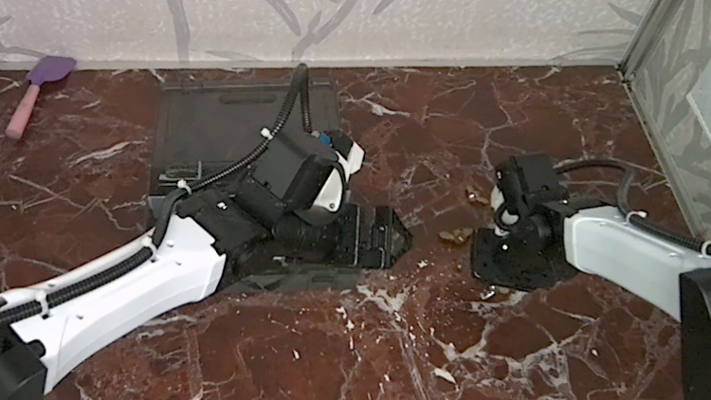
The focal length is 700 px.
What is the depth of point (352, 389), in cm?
88.2
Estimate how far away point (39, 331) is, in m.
0.466
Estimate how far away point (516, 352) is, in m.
0.915
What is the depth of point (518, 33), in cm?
125.3
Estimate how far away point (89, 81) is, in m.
1.229
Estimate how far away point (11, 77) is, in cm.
123.8
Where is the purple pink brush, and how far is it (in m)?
(50, 69), 1.249 m
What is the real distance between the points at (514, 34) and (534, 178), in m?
0.533
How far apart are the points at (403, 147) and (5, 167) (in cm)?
63.8
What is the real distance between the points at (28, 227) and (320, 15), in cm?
58.6
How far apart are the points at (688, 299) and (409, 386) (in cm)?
44.9
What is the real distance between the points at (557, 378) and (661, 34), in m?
0.637
